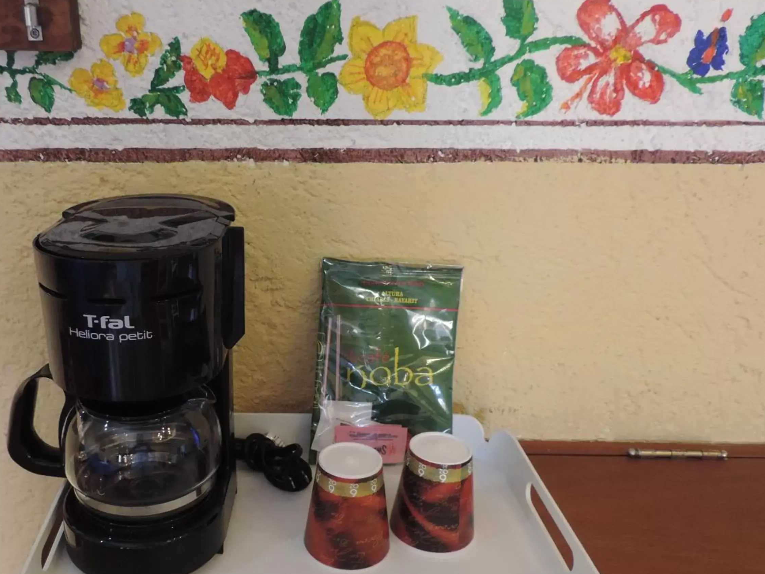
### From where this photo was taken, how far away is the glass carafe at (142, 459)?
Around 0.603 m.

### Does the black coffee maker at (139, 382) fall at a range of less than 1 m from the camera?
Yes.

